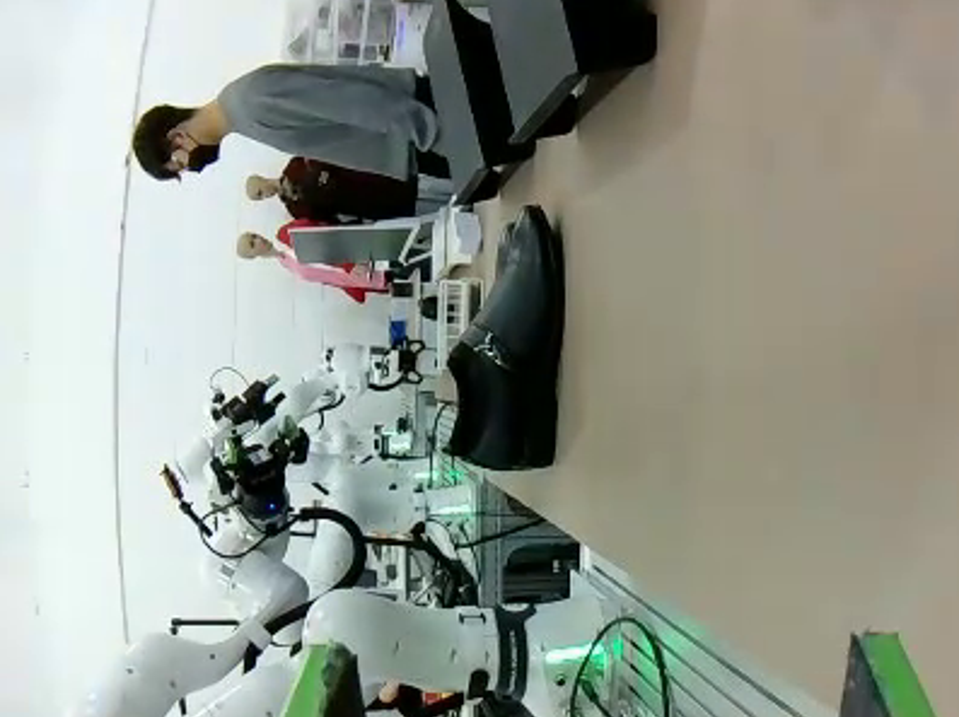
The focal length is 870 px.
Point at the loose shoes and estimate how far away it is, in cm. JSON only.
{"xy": [501, 341], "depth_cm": 85.9}
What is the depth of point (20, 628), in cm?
438.4
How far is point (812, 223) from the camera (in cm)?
41.0
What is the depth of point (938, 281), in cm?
31.9
